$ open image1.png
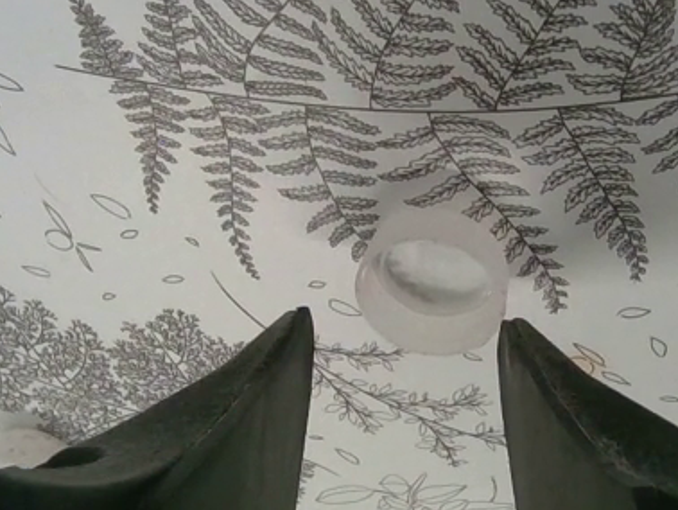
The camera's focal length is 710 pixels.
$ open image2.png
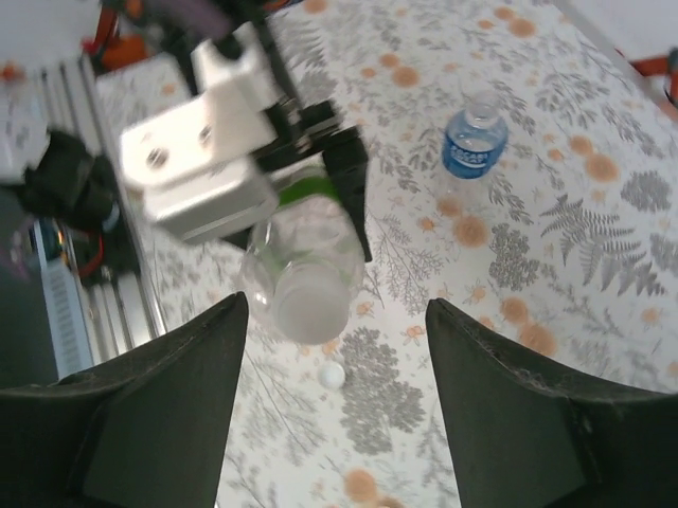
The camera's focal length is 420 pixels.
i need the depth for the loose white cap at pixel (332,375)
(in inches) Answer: 18 inches
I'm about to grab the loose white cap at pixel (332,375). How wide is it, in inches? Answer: 1 inch
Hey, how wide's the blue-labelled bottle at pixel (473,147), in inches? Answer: 3 inches
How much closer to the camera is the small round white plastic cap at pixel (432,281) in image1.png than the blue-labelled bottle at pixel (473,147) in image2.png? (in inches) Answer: 10 inches
